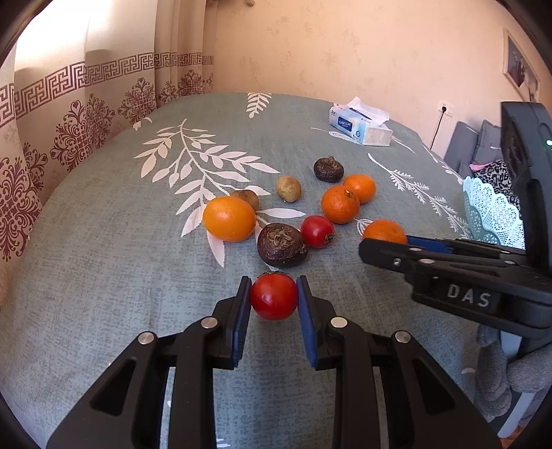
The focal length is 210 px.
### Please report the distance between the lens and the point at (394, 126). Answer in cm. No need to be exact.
51 centimeters

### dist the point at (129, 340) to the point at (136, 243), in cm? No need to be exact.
9 centimeters

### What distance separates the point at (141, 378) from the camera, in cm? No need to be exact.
4 centimeters

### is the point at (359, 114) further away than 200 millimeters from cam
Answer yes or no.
Yes

